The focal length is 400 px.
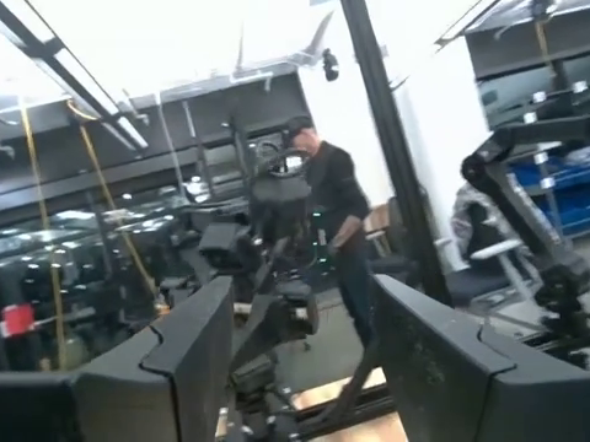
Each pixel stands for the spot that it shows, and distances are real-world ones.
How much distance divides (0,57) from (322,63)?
10.937ft

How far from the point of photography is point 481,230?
2615 mm

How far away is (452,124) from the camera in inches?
178.09

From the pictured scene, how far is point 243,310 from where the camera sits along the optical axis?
412 millimetres

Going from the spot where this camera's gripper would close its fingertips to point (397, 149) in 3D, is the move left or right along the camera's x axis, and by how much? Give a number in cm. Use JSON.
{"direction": "right", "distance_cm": 17.4}

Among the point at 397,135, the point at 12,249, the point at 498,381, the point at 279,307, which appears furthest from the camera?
the point at 12,249

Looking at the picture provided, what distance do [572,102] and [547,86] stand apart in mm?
357

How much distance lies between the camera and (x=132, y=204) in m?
4.410

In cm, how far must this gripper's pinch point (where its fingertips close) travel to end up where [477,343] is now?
4.9

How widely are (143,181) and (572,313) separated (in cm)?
439.4

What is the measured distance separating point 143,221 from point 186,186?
25.10 inches

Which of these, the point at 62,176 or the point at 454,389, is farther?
the point at 62,176

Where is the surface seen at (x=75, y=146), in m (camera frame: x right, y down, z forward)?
(-2.470, -0.837, 4.317)

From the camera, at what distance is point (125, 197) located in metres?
4.400

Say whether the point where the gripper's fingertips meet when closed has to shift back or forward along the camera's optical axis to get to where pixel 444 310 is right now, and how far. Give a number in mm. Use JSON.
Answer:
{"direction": "back", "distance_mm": 25}

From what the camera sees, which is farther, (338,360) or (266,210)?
(338,360)

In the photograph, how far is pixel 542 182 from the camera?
440.8 centimetres

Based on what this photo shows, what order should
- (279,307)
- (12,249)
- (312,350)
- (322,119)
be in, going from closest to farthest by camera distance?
(279,307) < (312,350) < (12,249) < (322,119)

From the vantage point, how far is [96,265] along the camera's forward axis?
4216mm

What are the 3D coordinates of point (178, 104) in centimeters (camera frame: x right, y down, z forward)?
(-139.6, -138.9, 469.1)

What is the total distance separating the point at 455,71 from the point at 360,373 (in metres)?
4.588

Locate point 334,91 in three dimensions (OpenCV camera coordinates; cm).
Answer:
(47.4, -157.3, 488.4)

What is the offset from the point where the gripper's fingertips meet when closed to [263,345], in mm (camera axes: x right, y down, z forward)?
(-35, 102, 278)

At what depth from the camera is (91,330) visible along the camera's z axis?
4118 mm

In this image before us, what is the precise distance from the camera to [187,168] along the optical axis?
182.33 inches

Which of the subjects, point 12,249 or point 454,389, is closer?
point 454,389

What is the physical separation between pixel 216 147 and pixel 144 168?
2.892ft
